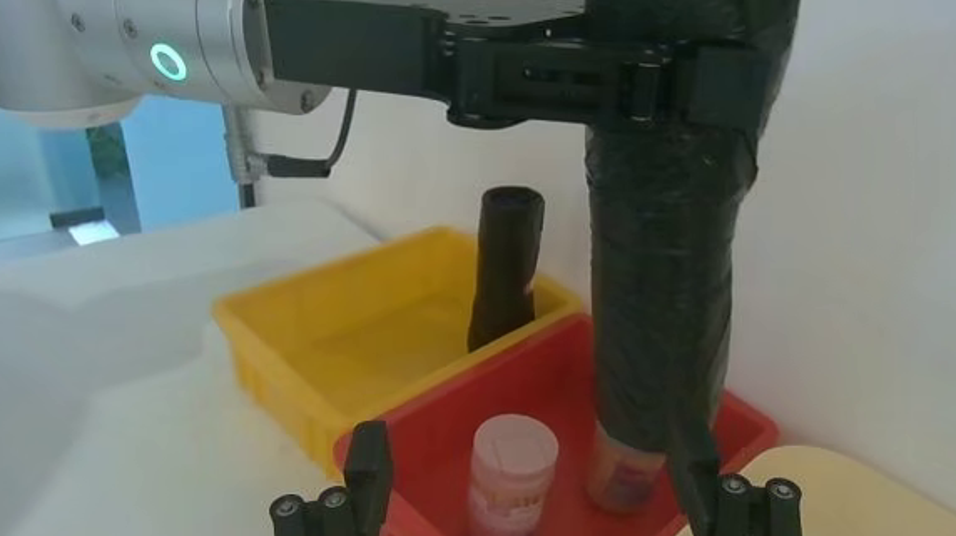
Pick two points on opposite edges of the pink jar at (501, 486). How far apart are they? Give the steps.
Real span ≈ 4.4 cm
Opposite edges: (471, 483), (547, 492)
Span in the image = sqrt((547 - 471)^2 + (492 - 483)^2) = 77 px
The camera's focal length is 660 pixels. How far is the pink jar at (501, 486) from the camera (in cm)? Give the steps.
Distance = focal length * real span / span in the image = 660 * 4.4 / 77 = 37.7 cm
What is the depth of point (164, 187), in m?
1.640
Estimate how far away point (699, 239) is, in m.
0.182
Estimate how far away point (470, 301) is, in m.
0.618
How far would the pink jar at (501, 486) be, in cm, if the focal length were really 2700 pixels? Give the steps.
Distance = focal length * real span / span in the image = 2700 * 4.4 / 77 = 154.3 cm
